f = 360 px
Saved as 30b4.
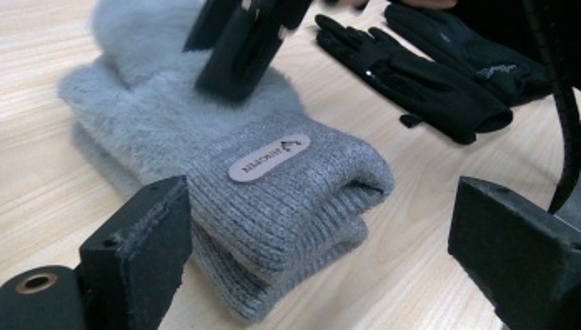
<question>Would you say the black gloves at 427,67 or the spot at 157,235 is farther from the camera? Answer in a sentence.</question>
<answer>When the black gloves at 427,67 and the spot at 157,235 are compared by camera distance, the farther is the black gloves at 427,67.</answer>
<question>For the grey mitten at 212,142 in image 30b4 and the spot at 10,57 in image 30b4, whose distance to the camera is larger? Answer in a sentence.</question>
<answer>Between the grey mitten at 212,142 in image 30b4 and the spot at 10,57 in image 30b4, the object deeper in the scene is the spot at 10,57 in image 30b4.</answer>
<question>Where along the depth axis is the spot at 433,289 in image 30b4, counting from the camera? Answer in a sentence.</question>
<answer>Measured from the camera, the spot at 433,289 in image 30b4 is 19.4 cm away.</answer>
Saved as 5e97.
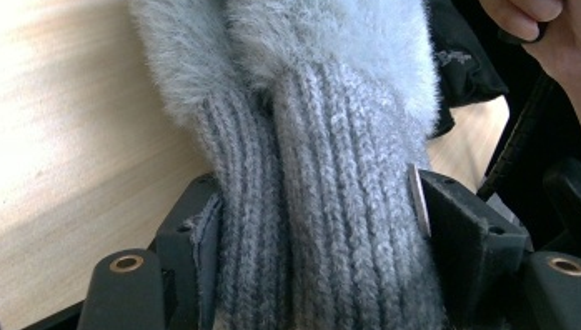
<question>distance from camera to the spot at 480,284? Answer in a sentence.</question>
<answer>The distance between the lens and the spot at 480,284 is 7.0 cm.</answer>
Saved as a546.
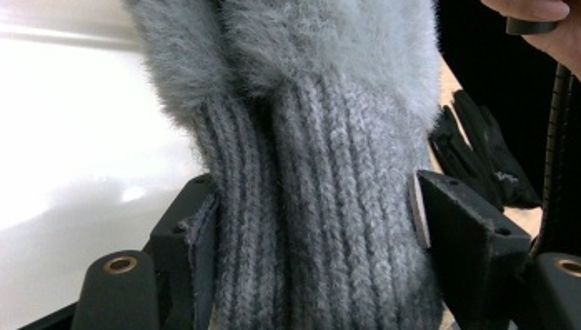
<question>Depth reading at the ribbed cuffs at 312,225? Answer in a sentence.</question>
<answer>The distance from the camera to the ribbed cuffs at 312,225 is 7.4 cm.</answer>
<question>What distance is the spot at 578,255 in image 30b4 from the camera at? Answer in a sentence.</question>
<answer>From the lens, the spot at 578,255 in image 30b4 is about 6.4 cm away.</answer>
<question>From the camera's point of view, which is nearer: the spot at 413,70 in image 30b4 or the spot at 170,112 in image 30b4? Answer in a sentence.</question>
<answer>Of the spot at 413,70 in image 30b4 and the spot at 170,112 in image 30b4, the shallower in depth is the spot at 170,112 in image 30b4.</answer>
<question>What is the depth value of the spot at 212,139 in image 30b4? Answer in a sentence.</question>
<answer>The spot at 212,139 in image 30b4 has a depth from the camera of 15.7 cm.</answer>
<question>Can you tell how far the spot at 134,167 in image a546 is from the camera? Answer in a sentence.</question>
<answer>Relative to the camera, the spot at 134,167 in image a546 sits at a depth of 23.9 cm.</answer>
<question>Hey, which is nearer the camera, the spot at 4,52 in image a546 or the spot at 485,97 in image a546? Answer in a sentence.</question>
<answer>Between the spot at 485,97 in image a546 and the spot at 4,52 in image a546, the nearer to the camera turns out to be the spot at 4,52 in image a546.</answer>
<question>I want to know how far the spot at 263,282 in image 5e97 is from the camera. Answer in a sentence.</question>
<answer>The estimated depth of the spot at 263,282 in image 5e97 from the camera is 7.8 cm.</answer>
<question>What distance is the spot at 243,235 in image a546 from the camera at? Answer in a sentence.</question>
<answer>The range from the camera to the spot at 243,235 in image a546 is 8.0 cm.</answer>
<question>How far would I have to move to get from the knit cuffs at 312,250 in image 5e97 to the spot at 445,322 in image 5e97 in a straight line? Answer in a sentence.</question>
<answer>The actual distance between the knit cuffs at 312,250 in image 5e97 and the spot at 445,322 in image 5e97 is close to 3.5 cm.</answer>
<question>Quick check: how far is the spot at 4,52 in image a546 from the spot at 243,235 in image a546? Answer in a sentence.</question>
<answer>From the spot at 4,52 in image a546 to the spot at 243,235 in image a546 it is 24.0 cm.</answer>
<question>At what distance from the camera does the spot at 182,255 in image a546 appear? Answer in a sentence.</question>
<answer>Looking through the camera, the spot at 182,255 in image a546 is about 6.9 cm away.</answer>
